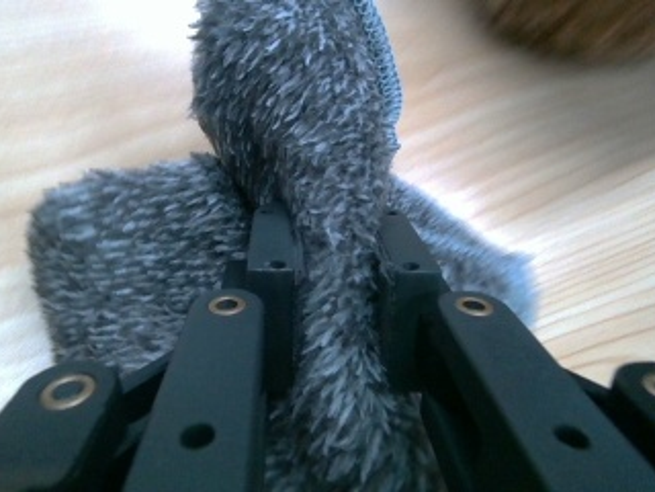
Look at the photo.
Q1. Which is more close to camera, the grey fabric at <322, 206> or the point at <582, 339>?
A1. Of the grey fabric at <322, 206> and the point at <582, 339>, the camera is closer to the grey fabric at <322, 206>.

